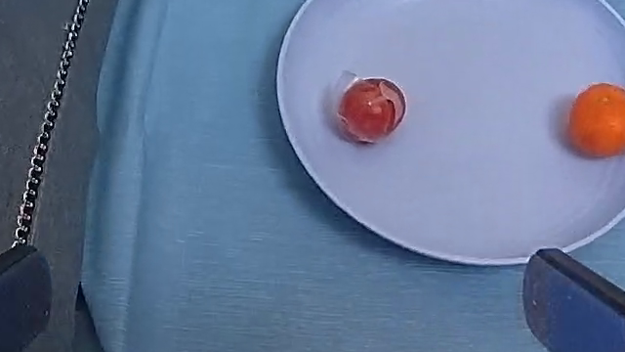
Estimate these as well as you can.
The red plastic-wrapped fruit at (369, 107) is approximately 3 centimetres in width.
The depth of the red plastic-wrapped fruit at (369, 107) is 35 centimetres.
